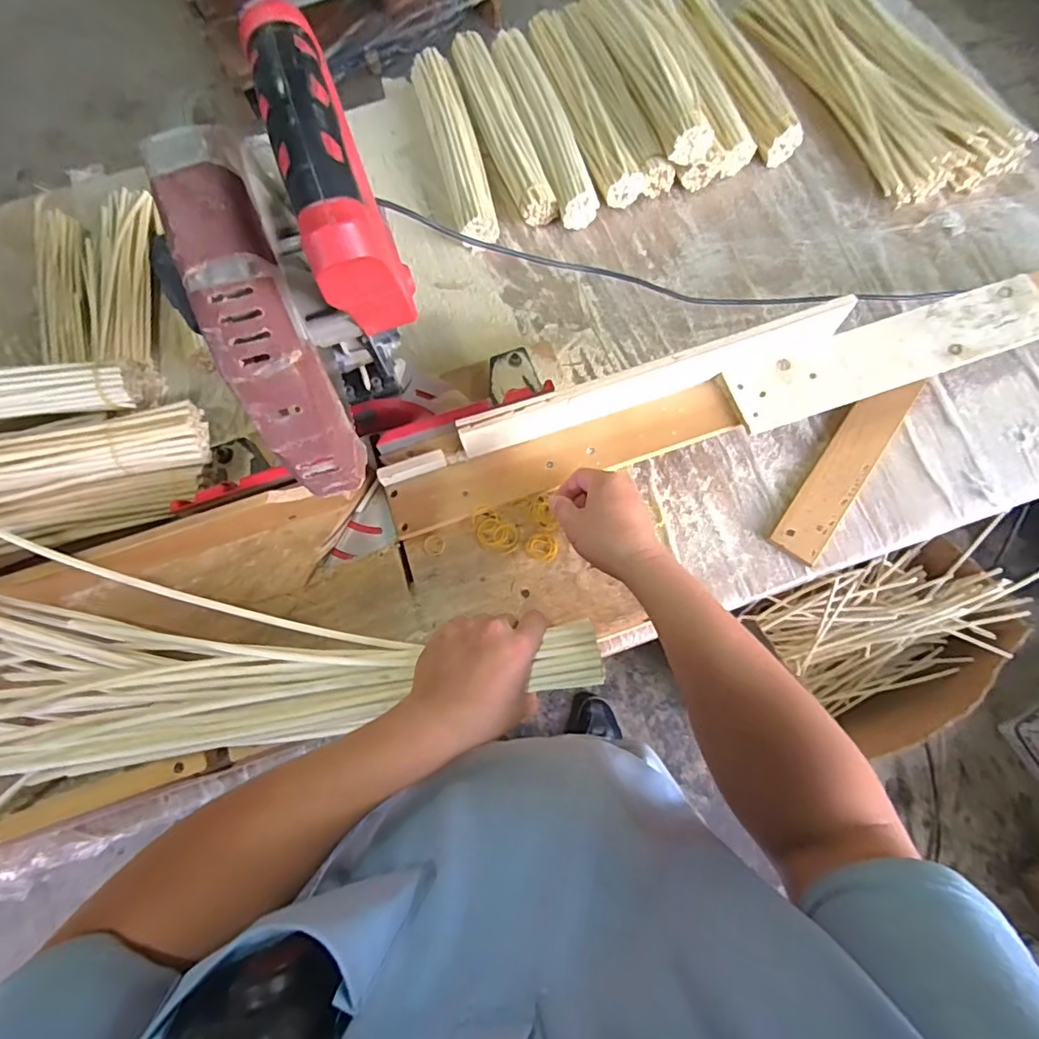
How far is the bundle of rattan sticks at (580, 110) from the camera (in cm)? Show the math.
Edge pixels: (536, 15), (631, 205)
True size ≈ 34.1 cm
Apparent size = √((631 − 536)² + (205 − 15)²) = 212 px
Focal length ≈ 550 px
Distance from the camera = focal length × true size / apparent size = 550 × 34.1 / 212 = 88.5 cm
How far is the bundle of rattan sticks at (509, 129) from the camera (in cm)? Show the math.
Edge pixels: (456, 35), (546, 225)
True size ≈ 34.0 cm
Apparent size = √((546 − 456)² + (225 − 35)²) = 210 px
Distance from the camera = focal length × true size / apparent size = 550 × 34.0 / 210 = 89.0 cm
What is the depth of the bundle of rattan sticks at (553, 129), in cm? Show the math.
Edge pixels: (503, 30), (586, 227)
True size ≈ 34.4 cm
Apparent size = √((586 − 503)² + (227 − 30)²) = 214 px
Distance from the camera = focal length × true size / apparent size = 550 × 34.4 / 214 = 88.4 cm
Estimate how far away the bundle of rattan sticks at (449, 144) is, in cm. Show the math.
Edge pixels: (426, 48), (487, 242)
True size ≈ 32.4 cm
Apparent size = √((487 − 426)² + (242 − 48)²) = 203 px
Distance from the camera = focal length × true size / apparent size = 550 × 32.4 / 203 = 87.8 cm
